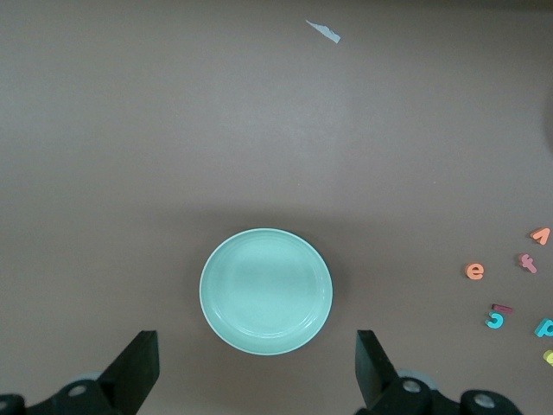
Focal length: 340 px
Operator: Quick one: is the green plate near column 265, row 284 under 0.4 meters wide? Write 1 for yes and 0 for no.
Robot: 1
